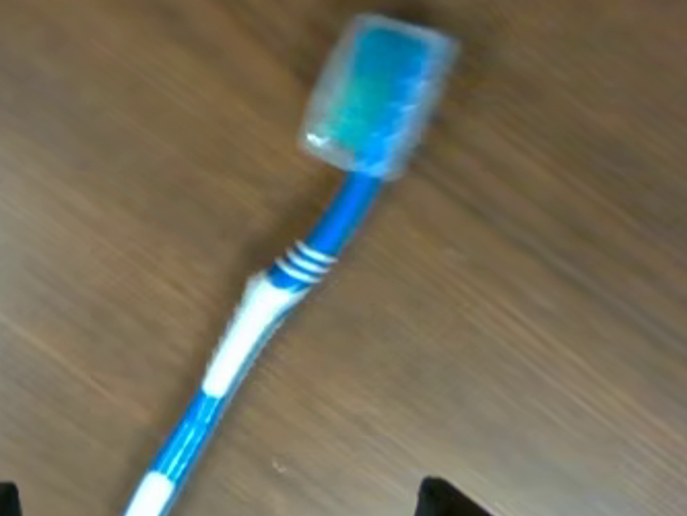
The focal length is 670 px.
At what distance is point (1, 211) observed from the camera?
0.596ft

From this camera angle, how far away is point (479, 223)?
0.607ft

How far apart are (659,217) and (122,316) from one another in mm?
146

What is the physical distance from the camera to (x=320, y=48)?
0.571 ft

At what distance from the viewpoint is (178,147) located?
7.03 inches

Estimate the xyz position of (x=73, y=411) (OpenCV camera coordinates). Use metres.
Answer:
(-0.084, 0.048, 0.196)

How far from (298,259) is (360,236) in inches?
0.70

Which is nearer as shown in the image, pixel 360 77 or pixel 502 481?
pixel 360 77

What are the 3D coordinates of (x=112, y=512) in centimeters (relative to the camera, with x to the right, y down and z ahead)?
(-7.4, 8.2, 20.4)

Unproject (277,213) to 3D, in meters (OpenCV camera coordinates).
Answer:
(-0.018, -0.012, 0.183)

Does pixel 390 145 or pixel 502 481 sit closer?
pixel 390 145

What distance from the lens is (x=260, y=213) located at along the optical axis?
7.21 inches

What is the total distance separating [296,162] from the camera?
180mm

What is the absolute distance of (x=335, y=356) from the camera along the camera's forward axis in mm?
193

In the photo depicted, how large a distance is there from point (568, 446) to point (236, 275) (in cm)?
10.5

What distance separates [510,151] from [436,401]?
7.1 cm

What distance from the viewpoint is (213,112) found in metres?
0.177

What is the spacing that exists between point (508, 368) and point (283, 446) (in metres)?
0.068

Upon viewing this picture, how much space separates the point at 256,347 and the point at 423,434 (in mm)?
54

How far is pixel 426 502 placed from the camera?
91 mm
